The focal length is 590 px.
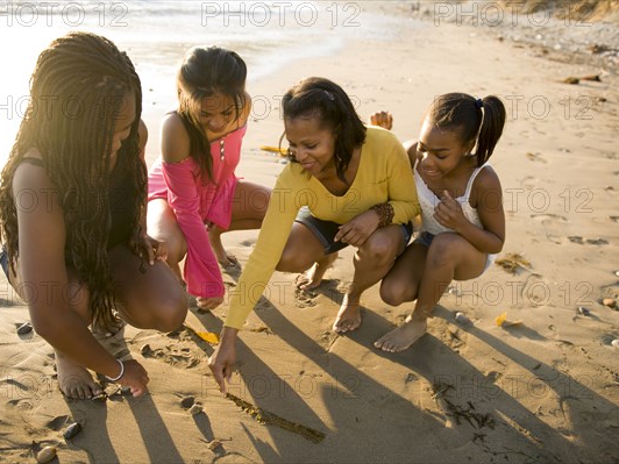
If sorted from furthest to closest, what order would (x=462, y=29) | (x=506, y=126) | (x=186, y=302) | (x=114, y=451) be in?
(x=462, y=29)
(x=506, y=126)
(x=186, y=302)
(x=114, y=451)

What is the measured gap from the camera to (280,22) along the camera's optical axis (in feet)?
39.7

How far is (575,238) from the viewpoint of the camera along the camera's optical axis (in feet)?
12.5

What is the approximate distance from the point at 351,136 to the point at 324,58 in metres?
6.56

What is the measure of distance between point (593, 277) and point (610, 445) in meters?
1.32

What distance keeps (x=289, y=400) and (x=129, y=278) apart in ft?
2.76

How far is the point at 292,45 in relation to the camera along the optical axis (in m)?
9.60

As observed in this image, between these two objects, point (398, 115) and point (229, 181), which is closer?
point (229, 181)

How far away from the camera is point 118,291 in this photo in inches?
98.3

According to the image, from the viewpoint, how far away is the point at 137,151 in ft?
7.97

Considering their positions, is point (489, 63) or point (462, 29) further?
point (462, 29)

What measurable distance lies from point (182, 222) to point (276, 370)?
2.91ft

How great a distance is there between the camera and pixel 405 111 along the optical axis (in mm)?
6264

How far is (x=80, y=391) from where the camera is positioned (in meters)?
2.39

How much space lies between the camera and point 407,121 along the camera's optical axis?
5.94 metres

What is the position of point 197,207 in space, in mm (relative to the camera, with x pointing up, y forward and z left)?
(123, 2992, 565)

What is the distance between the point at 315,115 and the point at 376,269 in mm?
787

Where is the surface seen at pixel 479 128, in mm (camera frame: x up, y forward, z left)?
(444, 2536, -730)

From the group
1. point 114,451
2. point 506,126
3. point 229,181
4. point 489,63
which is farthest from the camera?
point 489,63

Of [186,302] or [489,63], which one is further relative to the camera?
[489,63]

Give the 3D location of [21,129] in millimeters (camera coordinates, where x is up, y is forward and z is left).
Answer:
(346, 2016, 973)

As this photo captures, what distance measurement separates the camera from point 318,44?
10015 mm

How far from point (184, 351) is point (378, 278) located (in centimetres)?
97
